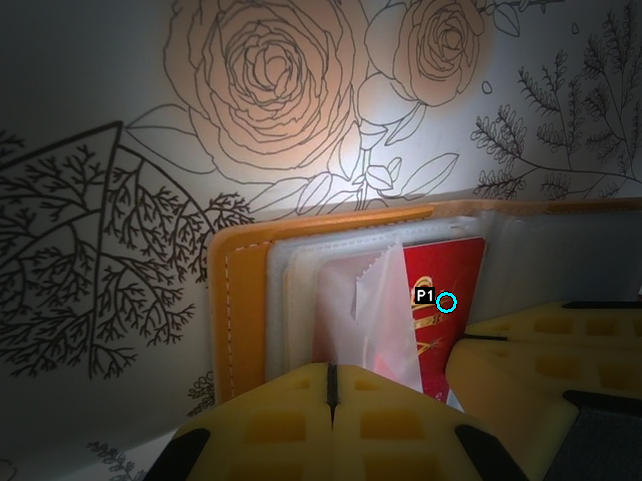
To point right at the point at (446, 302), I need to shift 3 cm right and 1 cm up.
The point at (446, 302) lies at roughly 11 cm from the camera.
